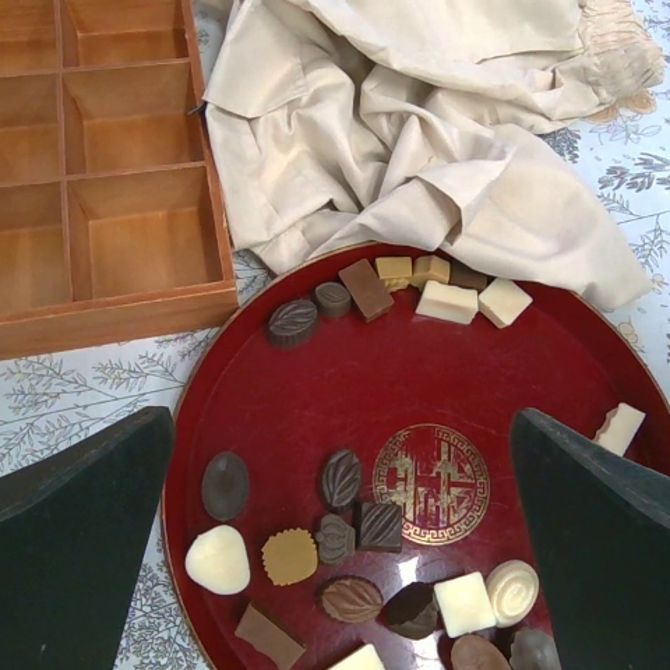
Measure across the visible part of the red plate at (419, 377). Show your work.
Physical size ≈ 29.3 cm
Edge pixels: (182, 603), (586, 306)
Apparent size = √((586 − 182)² + (603 − 306)²) = 501 px
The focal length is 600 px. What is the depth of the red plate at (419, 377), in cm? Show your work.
Depth = focal length × physical size / apparent size = 600 × 29.3 / 501 = 35.1 cm
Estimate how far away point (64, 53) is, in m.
0.400
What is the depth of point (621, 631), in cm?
9.0
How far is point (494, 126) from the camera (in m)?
0.423
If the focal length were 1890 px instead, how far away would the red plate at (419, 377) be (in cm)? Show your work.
Depth = focal length × physical size / apparent size = 1890 × 29.3 / 501 = 110.5 cm
